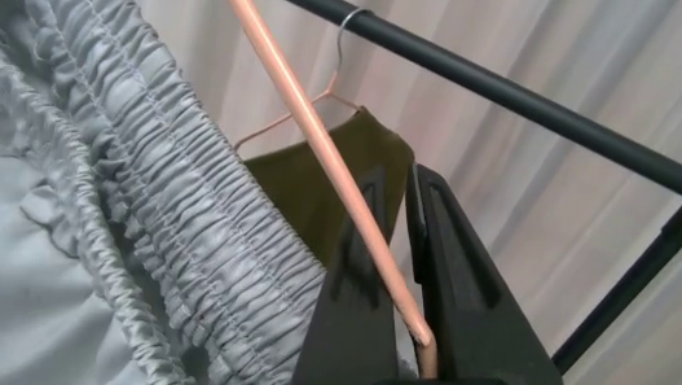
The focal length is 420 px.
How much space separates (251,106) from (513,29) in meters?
0.785

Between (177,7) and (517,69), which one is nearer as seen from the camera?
(517,69)

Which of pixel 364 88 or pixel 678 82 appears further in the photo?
pixel 364 88

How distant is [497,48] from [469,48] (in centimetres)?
6.6

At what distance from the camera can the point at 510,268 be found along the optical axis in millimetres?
1188

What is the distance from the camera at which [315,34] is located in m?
1.154

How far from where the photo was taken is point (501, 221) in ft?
3.744

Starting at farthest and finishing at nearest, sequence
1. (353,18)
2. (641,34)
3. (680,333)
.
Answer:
(680,333)
(641,34)
(353,18)

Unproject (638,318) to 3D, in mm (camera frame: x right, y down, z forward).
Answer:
(816, 344, 1100)

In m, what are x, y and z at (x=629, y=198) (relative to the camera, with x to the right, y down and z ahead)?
(0.708, 0.016, 0.986)

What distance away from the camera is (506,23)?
94.4cm

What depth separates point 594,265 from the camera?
1.099 metres

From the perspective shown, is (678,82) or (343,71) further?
(343,71)

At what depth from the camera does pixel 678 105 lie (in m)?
0.864

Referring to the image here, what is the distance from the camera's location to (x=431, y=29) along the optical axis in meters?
1.018

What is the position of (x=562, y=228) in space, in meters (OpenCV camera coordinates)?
(0.597, 0.097, 1.098)

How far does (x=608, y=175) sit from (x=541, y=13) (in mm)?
416

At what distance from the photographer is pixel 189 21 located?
4.044 feet

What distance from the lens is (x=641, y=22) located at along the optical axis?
2.754 feet

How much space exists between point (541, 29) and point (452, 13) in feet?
0.682

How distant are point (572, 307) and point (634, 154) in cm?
101.1

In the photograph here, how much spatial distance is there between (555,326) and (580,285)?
0.154 meters

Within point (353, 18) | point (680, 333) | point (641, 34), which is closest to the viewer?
point (353, 18)
